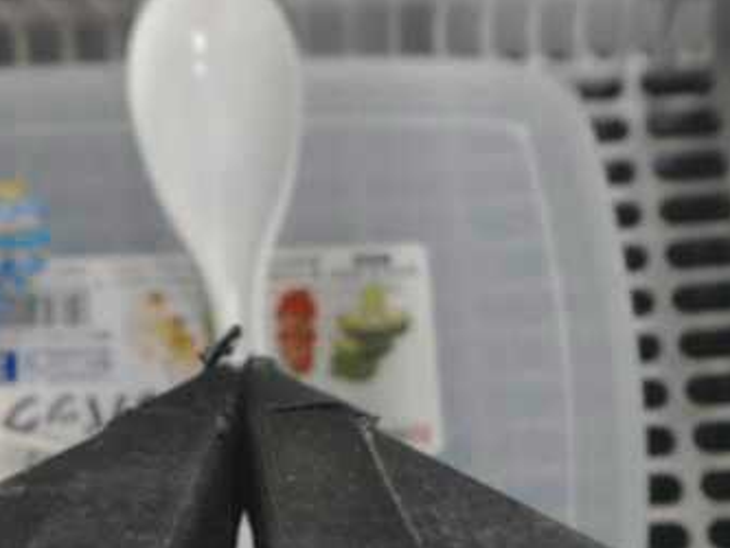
(1) Is the spot at <671, 327> nearer to the point the photo was taken from than the spot at <553, 301>?
Solution: Nope.
(2) Of the spot at <345, 314> and the spot at <711, 86>, which sits deeper in the scene?
Solution: spot at <711, 86>
(3) Quick one: depth of the spot at <553, 134>? Use cm. A rough figure will do. Number only.
Solution: 36
(4) Could you estimate how far the spot at <704, 364> is from the camera? Use cm. A rough figure will do. Number only.
Solution: 42
(5) what depth is the spot at <360, 297> at
Use cm. A rough figure will do. Number only.
Solution: 34
(6) Between the spot at <360, 297> and the spot at <711, 86>, what's the distance? Use cm. A rough figure will do. Number only.
Solution: 18
